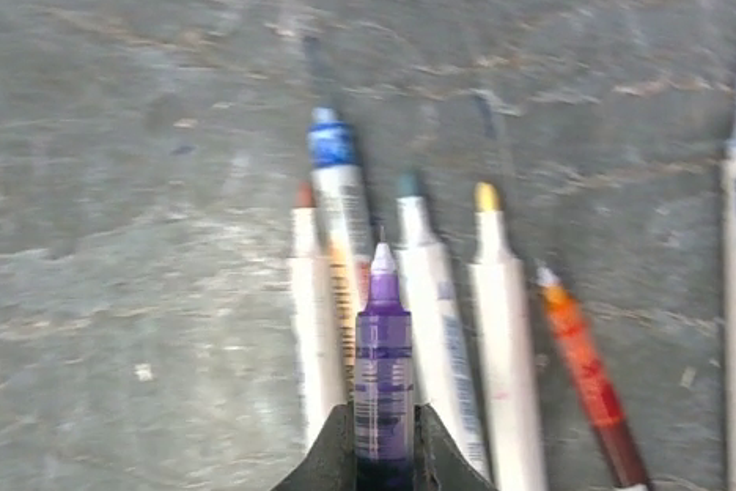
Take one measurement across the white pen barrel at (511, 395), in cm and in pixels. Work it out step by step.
Physical span ~ 1.4 cm
Opposite edges: (485, 399), (537, 393)
Span in the image = sqrt((537 - 485)**2 + (399 - 393)**2) = 52 px
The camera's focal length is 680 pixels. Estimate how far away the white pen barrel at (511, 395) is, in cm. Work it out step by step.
Distance from the camera = focal length * physical span / span in the image = 680 * 1.4 / 52 = 18.3 cm
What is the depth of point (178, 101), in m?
0.193
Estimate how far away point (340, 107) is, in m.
0.186
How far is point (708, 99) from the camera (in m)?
0.171
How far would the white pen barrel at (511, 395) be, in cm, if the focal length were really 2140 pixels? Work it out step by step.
Distance from the camera = focal length * physical span / span in the image = 2140 * 1.4 / 52 = 57.6 cm
